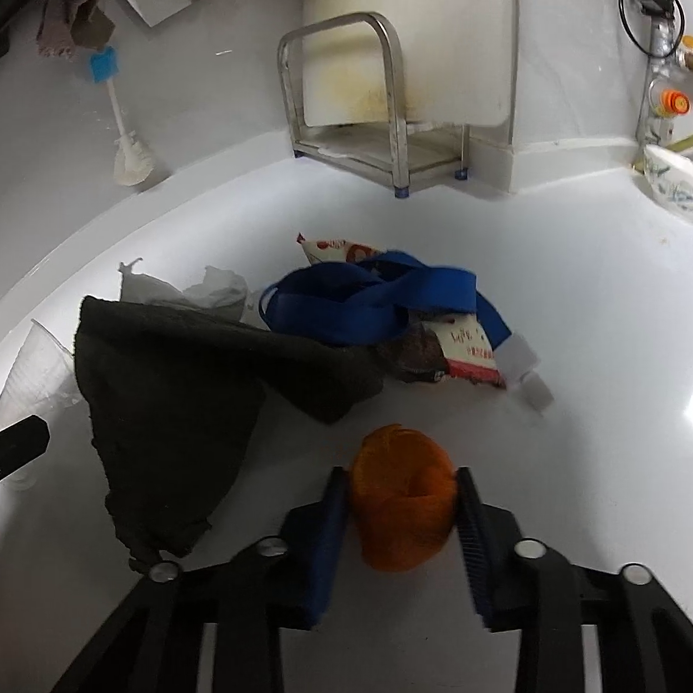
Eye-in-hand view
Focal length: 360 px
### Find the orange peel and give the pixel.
(401, 503)

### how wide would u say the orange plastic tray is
I can't tell, because I don't see any orange plastic tray.

